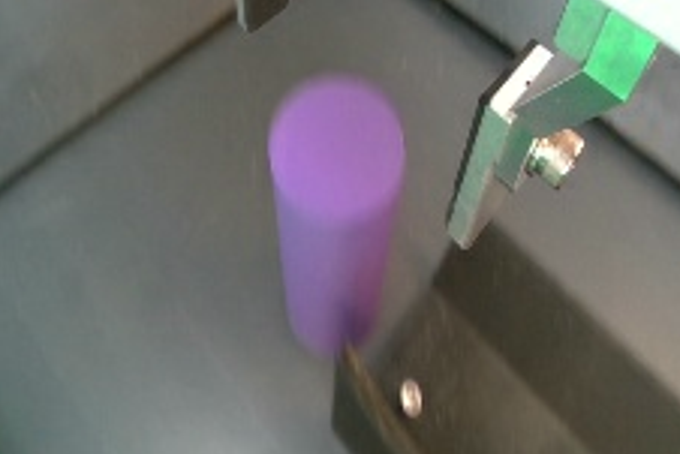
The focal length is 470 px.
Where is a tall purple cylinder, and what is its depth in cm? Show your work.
Location: (335, 142)
Edge pixels: (278, 214), (392, 214)
Size in the image = 392 - 278 = 114 px
Physical size ~ 4.2 cm
Distance = focal length * physical size / size in the image = 470 * 4.2 / 114 = 17.3 cm
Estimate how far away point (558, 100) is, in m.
0.101
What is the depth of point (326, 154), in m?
0.171
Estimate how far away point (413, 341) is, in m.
0.239
